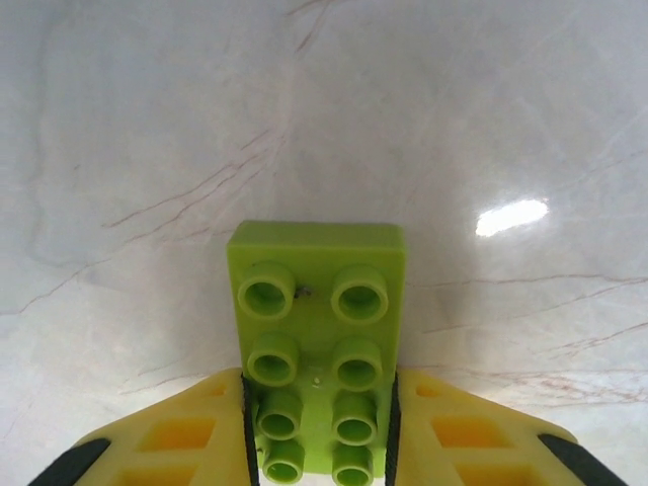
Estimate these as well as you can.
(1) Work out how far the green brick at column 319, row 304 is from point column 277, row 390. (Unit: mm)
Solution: ~24 mm
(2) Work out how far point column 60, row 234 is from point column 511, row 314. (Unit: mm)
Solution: ~96 mm
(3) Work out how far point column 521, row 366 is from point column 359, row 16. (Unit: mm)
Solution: ~79 mm
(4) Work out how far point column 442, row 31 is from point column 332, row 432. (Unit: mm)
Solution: ~76 mm
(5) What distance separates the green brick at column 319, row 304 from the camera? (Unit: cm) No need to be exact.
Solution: ~7 cm
